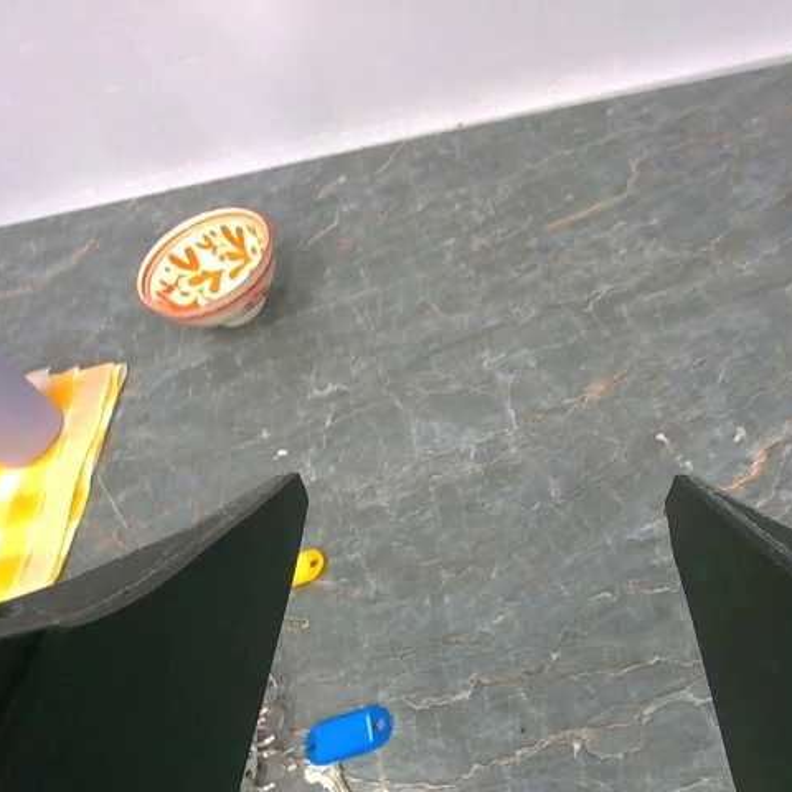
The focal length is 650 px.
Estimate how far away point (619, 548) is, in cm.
37.9
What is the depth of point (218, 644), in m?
0.104
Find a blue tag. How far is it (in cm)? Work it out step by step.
Location: (348, 730)
Edge pixels: (306, 750), (394, 721)
Span in the image = sqrt((394 - 306)^2 + (750 - 721)^2) = 93 px
Physical span: about 5.0 cm
Depth = focal length * physical span / span in the image = 650 * 5.0 / 93 = 34.9 cm
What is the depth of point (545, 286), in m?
0.502
